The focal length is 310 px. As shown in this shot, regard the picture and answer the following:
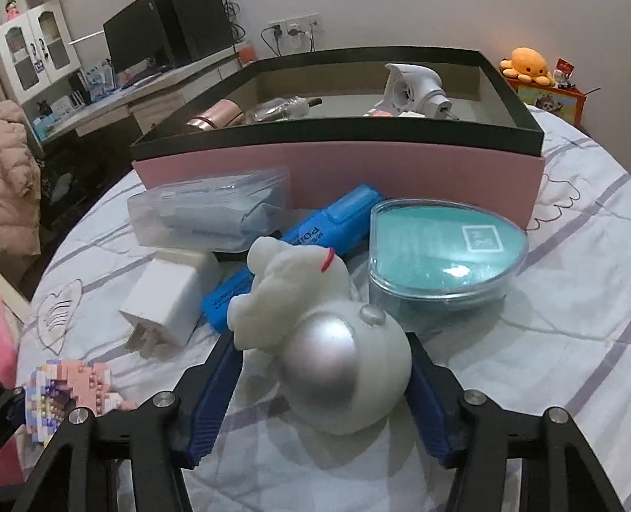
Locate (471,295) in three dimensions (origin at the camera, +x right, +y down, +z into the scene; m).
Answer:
(0.057, 0.014, 0.103)

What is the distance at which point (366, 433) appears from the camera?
0.320 feet

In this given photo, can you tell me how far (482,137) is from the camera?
0.125 metres

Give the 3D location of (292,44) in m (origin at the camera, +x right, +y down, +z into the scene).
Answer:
(-0.101, -0.941, 1.142)

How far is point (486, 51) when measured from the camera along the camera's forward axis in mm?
898

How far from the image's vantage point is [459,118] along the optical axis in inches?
9.70

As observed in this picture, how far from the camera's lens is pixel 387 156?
0.490 ft

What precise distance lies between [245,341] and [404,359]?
5.2cm

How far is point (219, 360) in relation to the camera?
0.091m

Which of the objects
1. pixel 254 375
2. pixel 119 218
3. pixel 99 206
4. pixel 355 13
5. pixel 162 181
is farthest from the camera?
pixel 355 13

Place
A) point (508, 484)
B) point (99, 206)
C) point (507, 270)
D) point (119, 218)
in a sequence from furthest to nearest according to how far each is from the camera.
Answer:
point (99, 206), point (119, 218), point (507, 270), point (508, 484)

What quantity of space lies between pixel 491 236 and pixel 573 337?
6.2 cm

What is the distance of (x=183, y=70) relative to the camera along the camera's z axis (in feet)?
2.935

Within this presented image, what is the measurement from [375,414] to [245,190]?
0.109 metres

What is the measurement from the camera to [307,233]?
145 mm

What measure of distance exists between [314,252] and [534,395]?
102 mm

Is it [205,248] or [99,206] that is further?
[99,206]

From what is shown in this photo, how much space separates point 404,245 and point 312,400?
0.069 m

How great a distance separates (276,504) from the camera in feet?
0.271

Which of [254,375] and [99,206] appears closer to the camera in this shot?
[254,375]

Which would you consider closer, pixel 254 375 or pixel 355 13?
pixel 254 375

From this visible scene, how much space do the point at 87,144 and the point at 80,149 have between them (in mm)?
63

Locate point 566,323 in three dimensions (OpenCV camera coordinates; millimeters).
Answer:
(114, 30, 104)
